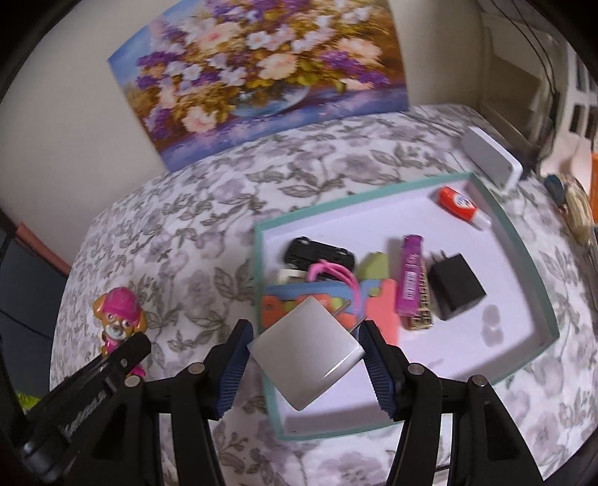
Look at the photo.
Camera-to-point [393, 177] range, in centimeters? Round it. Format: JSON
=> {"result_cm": 28}
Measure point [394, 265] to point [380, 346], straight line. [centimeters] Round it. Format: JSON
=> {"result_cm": 15}
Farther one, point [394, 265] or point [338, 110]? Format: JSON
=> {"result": "point [338, 110]"}
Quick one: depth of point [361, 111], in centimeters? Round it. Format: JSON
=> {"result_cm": 38}
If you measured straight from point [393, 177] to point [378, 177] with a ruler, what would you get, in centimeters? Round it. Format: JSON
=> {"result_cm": 2}
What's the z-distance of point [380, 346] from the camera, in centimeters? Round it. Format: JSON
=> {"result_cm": 9}
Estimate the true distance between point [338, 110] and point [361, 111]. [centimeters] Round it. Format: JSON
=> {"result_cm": 5}
